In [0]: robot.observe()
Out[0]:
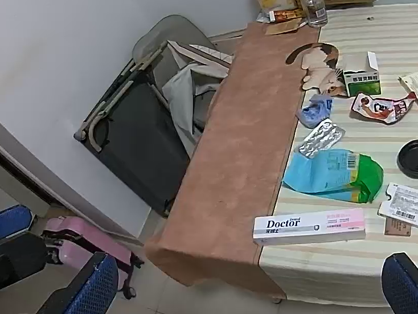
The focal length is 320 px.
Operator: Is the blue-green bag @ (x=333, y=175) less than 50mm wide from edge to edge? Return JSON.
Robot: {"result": false}
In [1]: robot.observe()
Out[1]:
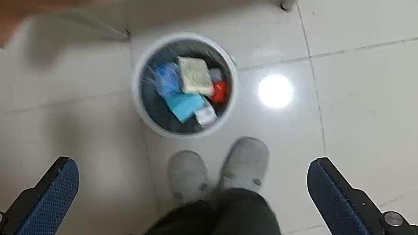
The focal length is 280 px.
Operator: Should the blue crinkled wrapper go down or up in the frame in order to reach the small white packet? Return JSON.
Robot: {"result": "down"}
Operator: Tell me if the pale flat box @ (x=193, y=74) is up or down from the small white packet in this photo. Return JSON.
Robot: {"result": "up"}
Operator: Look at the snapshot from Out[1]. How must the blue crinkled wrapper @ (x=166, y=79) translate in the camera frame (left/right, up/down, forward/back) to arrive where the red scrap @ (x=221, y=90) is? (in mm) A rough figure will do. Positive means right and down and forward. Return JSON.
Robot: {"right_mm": 141, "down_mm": 29, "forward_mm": -31}
